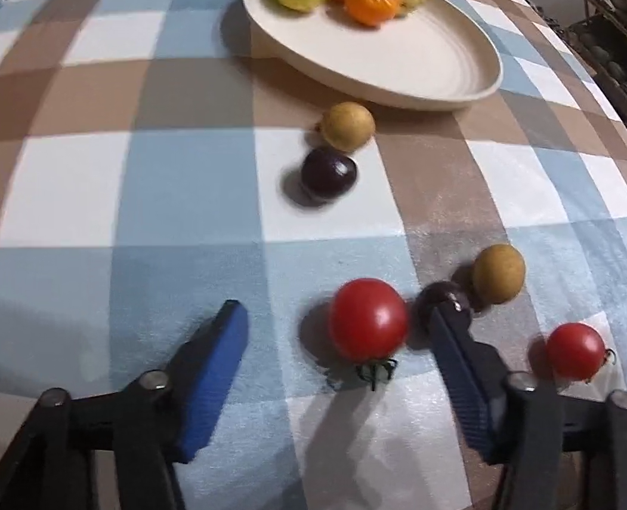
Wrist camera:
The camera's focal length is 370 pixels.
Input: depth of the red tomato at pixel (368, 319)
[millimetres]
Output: 135 mm
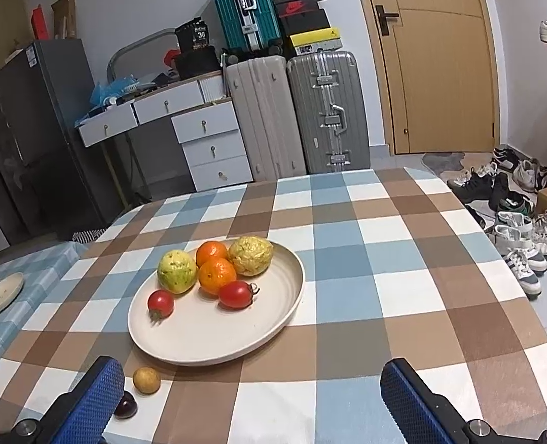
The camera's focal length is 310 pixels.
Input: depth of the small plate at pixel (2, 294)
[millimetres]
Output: 679 mm
